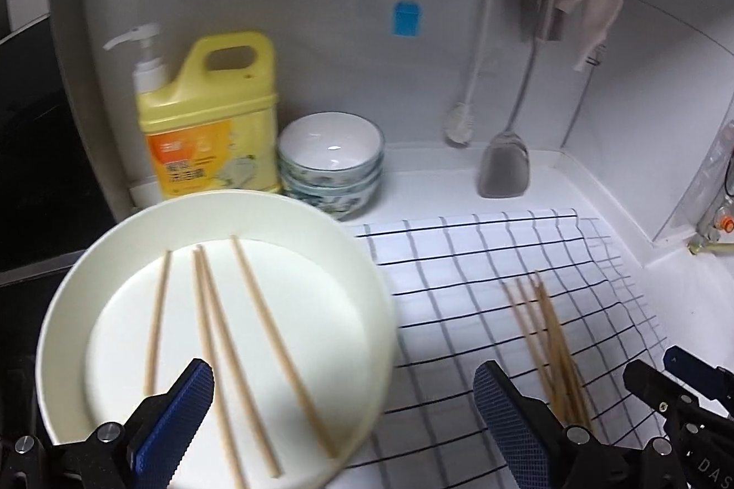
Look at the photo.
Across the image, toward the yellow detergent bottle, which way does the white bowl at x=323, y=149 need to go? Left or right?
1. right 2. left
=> 2. left
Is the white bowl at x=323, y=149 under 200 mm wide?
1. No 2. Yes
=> 2. Yes
